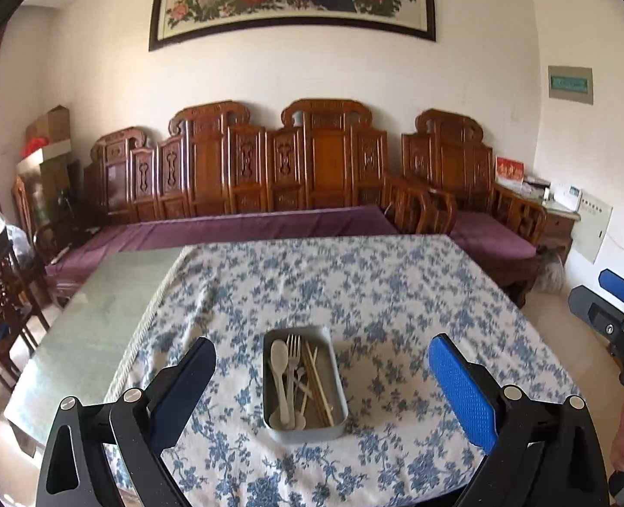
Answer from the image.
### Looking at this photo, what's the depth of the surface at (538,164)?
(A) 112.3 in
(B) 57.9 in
B

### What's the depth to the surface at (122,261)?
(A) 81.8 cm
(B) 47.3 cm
A

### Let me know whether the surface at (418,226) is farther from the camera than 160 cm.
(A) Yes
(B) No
B

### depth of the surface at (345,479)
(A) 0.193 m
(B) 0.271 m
B

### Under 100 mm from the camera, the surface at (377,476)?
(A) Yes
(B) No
B

